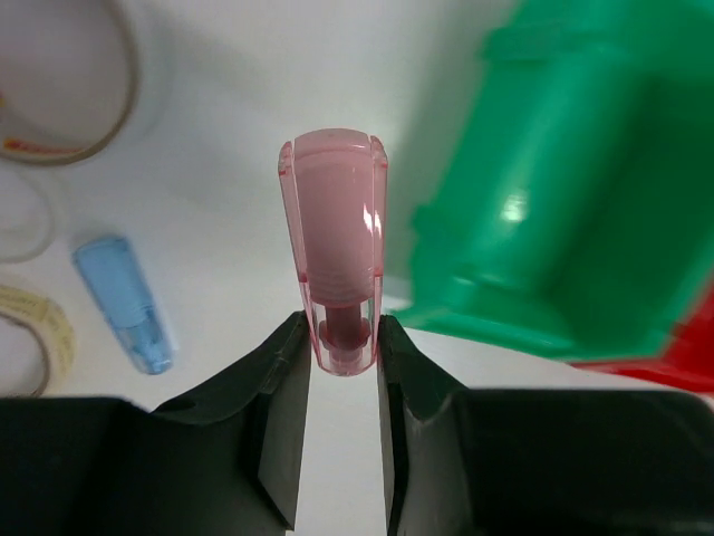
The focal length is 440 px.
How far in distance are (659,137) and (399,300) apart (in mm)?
164

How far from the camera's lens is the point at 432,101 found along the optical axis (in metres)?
0.22

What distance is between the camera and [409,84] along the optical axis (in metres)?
0.21

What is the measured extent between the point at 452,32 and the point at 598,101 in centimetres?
8.7

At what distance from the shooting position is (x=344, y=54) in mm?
204

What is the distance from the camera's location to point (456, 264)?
0.682 ft

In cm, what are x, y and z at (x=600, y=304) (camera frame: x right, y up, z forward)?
(13.6, -1.7, 24.5)

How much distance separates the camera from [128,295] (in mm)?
224

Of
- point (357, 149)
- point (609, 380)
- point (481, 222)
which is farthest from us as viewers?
point (609, 380)

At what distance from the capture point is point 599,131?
235 mm

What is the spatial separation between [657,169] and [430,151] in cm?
11.9

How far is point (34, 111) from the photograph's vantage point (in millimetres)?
195

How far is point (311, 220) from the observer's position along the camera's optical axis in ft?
0.36

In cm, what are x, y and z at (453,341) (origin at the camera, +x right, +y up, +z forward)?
(6.1, -4.4, 28.3)

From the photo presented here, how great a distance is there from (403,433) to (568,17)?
0.18 metres

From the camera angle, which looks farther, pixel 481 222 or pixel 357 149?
pixel 481 222

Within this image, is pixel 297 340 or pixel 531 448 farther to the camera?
pixel 297 340

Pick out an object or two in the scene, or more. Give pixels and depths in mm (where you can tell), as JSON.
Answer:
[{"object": "clear tape roll", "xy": [121, 105]}, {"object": "short pink translucent stick", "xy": [333, 235], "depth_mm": 111}]
